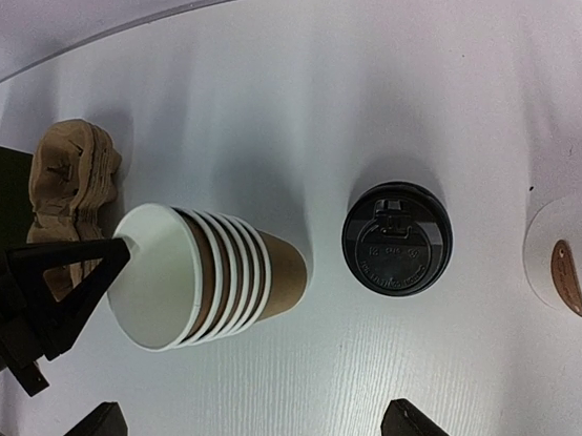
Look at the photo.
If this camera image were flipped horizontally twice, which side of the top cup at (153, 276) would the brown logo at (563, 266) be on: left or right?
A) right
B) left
A) right
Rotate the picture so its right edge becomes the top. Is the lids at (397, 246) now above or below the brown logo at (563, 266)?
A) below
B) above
A) below
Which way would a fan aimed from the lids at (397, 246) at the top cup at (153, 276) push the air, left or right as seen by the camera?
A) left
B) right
A) left
